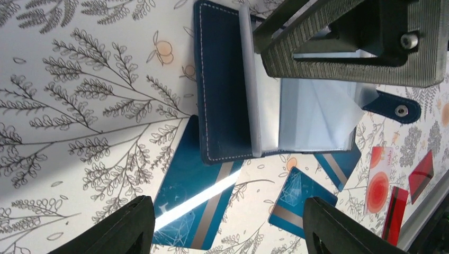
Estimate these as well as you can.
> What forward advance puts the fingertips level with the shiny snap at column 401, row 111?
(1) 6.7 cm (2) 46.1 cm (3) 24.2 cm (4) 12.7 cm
(1)
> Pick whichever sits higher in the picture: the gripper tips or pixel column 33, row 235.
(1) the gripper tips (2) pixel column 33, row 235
(1)
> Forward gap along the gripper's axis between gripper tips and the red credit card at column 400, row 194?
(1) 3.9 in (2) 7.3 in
(2)
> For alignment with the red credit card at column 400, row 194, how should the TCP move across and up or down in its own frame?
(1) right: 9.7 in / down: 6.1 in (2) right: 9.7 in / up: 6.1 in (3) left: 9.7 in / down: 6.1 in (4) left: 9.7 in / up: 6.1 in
(1)
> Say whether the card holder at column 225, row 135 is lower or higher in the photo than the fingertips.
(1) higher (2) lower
(1)
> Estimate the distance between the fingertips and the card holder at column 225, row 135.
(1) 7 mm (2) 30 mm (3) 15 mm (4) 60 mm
(4)
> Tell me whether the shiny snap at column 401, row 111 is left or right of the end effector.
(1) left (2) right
(2)
